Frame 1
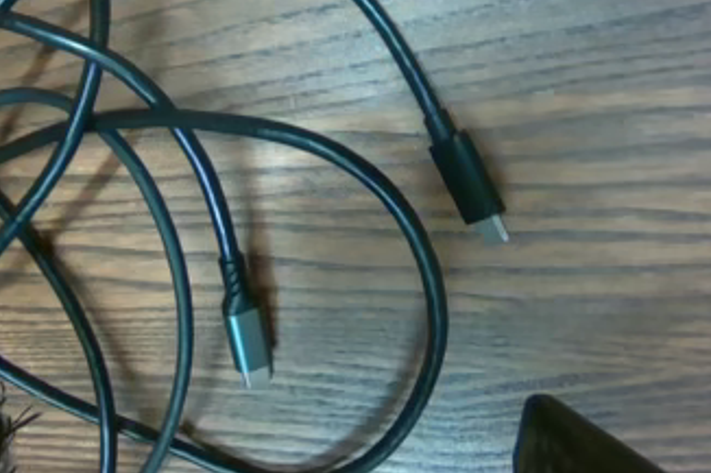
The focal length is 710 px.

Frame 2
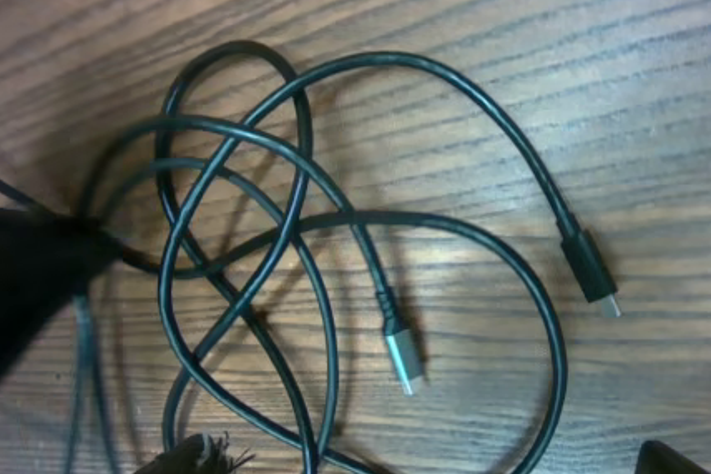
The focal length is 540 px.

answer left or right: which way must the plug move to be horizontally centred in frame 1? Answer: right
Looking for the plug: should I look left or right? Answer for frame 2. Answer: right
